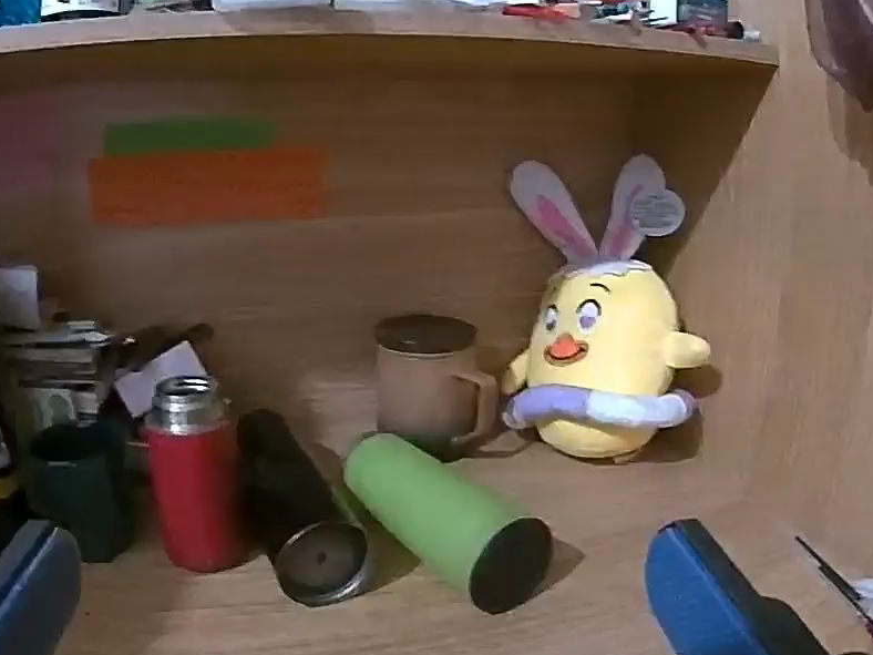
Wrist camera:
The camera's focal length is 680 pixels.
(1) Should a person facing the camera turn right to look at the plush chick?
Solution: no
(2) With col = int(2 * x / width), which index would the plush chick get, column 0 or column 1?
Solution: column 1
(3) Which of the green cup or the brown mug sits with a smaller gap to the image's lower border?
Solution: the green cup
(4) For an observer way out past the plush chick and the green cup, facing the camera, which would be the background object, the plush chick or the green cup?
Solution: the green cup
(5) Adding atmospheric haze in post, where far objects fade toward gray, which of the brown mug or the green cup would keep more of its original color?
Solution: the green cup
(6) If y coordinates were measured upward from the bottom edge of the photo, which of the plush chick or the green cup would have the larger y?
Solution: the plush chick
